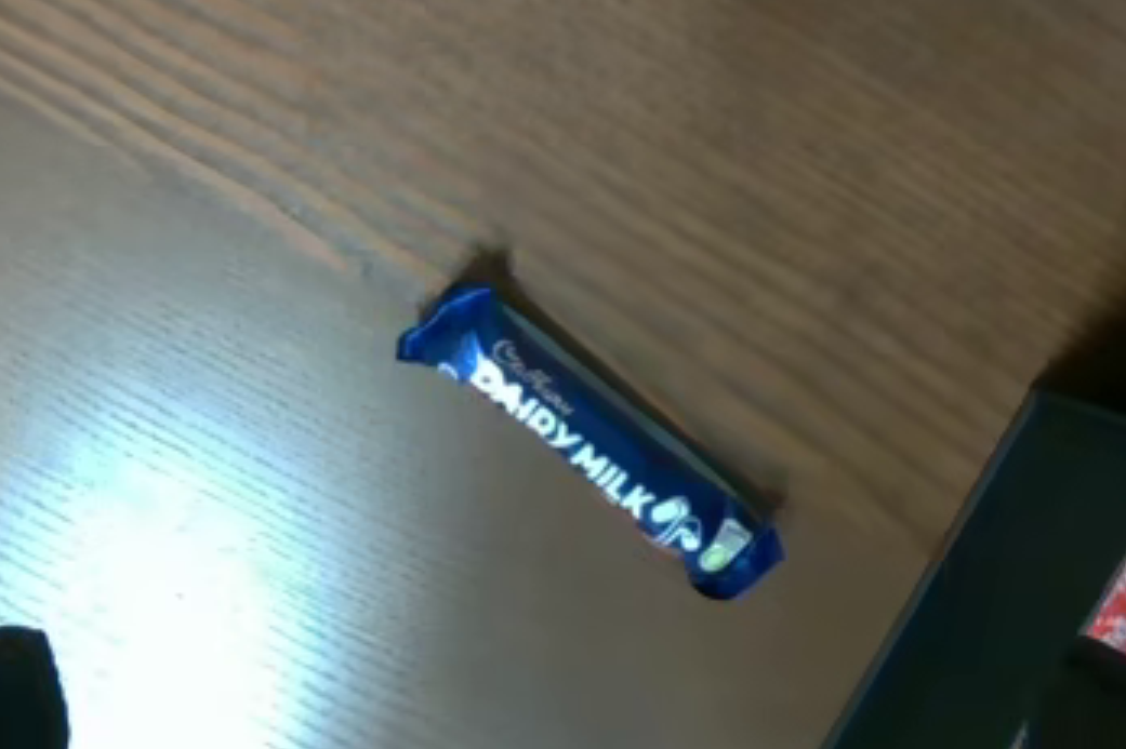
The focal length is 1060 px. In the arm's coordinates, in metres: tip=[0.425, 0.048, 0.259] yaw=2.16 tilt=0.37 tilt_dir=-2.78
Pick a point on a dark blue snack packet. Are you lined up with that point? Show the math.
Dark blue snack packet: pixel (475, 342)
Spot straight below the gripper: (466, 353)
Offset right in the image ≈ 0.003 m
Offset up in the image ≈ 0.004 m
Image right, in the arm's axes = (cos(yaw), sin(yaw)) = (cos(2.16), sin(2.16)) = (-0.556, 0.831)
Image up, in the arm's axes = (-sin(yaw), cos(yaw)) = (-0.831, -0.556)
Move = offset right × image right + offset up × image up = 0.003 × (-0.556, 0.831) + 0.004 × (-0.831, -0.556) = (-0.005, 0.000) m
New position = tip + move = (0.425, 0.048) + (-0.005, 0.000) = (0.420, 0.048) m
Distance to move = √((-0.005)² + 0.000²) = 0.005 m
Lined up (within 0.02 m)? 0.005 < 0.02, so yes
